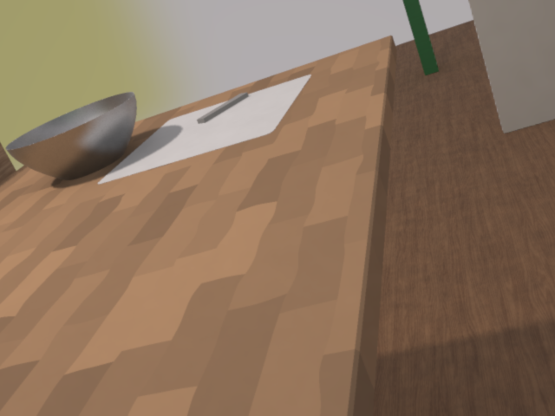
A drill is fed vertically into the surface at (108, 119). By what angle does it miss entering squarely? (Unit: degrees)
76
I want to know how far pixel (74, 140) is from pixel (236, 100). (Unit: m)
0.260
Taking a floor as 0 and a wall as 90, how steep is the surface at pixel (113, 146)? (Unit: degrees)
49
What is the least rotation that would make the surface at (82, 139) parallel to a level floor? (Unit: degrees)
66
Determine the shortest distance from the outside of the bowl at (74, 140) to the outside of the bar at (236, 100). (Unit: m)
0.088
